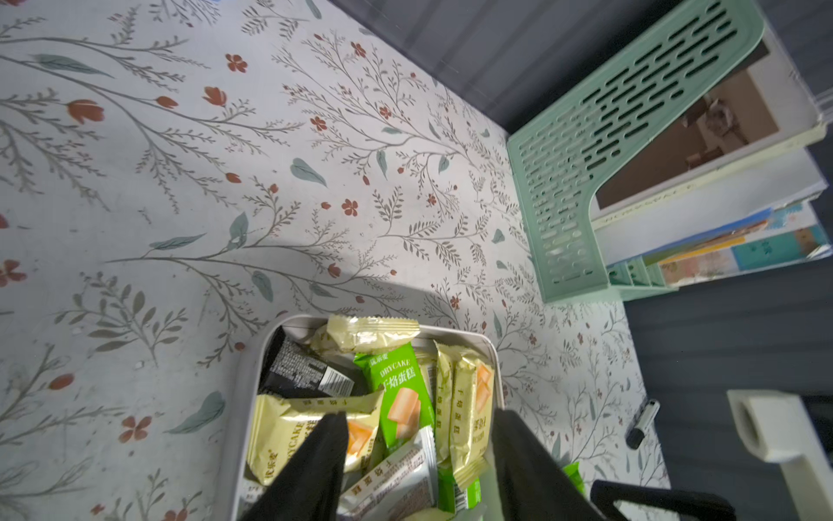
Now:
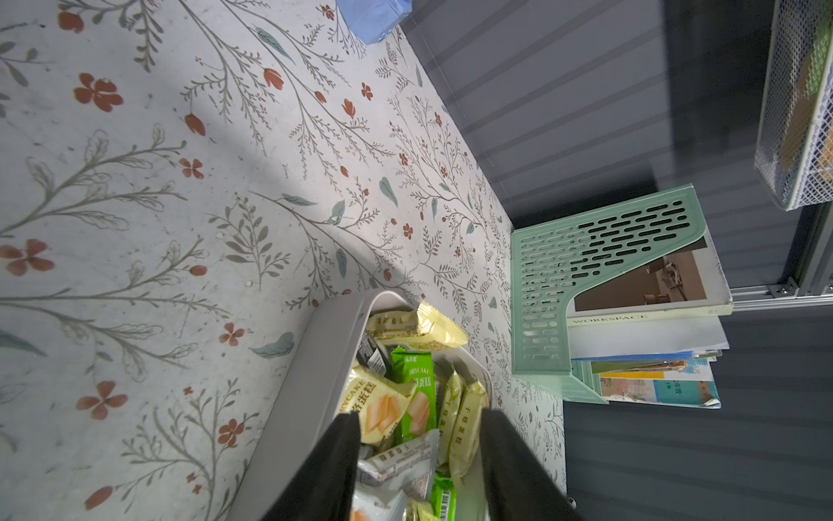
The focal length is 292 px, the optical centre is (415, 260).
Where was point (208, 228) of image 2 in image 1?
[56, 330]
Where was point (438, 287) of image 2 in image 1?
[413, 252]
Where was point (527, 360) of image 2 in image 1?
[556, 284]
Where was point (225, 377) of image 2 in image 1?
[142, 474]
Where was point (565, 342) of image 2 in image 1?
[595, 251]
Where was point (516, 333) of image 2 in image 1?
[538, 256]
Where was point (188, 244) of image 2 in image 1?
[36, 359]
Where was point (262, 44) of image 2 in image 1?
[52, 74]
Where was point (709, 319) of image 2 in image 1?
[791, 156]
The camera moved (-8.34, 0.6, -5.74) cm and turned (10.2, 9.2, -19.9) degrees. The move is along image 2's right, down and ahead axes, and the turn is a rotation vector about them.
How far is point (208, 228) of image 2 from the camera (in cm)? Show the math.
In image 1: (56, 330)
Lens distortion: small
With the camera's turn undone = (56, 330) rotated by (-10.2, -9.2, 19.9) degrees = (-118, 235)
Shift in x = -118 − 208 = -326 px
Pixels from centre = -118 − 415 = -533 px
Depth = (focal length × move right − pixels from centre × move ahead) ÷ shift = (292 × (-8.34) − (-533) × (-5.74)) ÷ (-326) = (-2435.28 − 3059.42) ÷ (-326) = -5494.7 ÷ (-326) = 16.9 cm
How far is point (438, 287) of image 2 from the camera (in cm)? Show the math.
In image 1: (413, 252)
Lens distortion: small
With the camera's turn undone = (413, 252) rotated by (-10.2, -9.2, 19.9) degrees = (360, 295)
Shift in x = 360 − 438 = -78 px
Pixels from centre = 360 − 415 = -55 px
Depth = (focal length × move right − pixels from centre × move ahead) ÷ shift = (292 × (-8.34) − (-55) × (-5.74)) ÷ (-78) = (-2435.28 − 315.7) ÷ (-78) = -2750.98 ÷ (-78) = 35.3 cm
